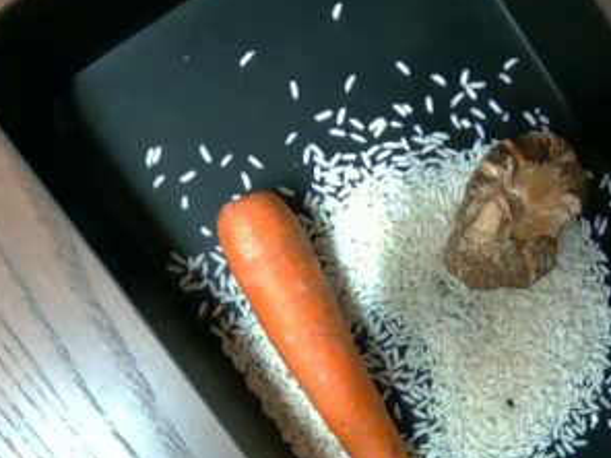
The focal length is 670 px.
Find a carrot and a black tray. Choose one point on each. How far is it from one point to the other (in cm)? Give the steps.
Carrot: at (267, 244), depth ~ 22.7 cm
Black tray: at (110, 77), depth ~ 24.6 cm
Offset across the image ~ 8.9 cm
Depth offset = 24.6 - 22.7 = 1.9 cm
Distance = sqrt(offset across the image**2 + depth offset**2) = sqrt(8.9**2 + 1.9**2) = 9.1 cm
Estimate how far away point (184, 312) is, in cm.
25.3
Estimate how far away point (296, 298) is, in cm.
23.1
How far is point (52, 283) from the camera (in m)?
0.250
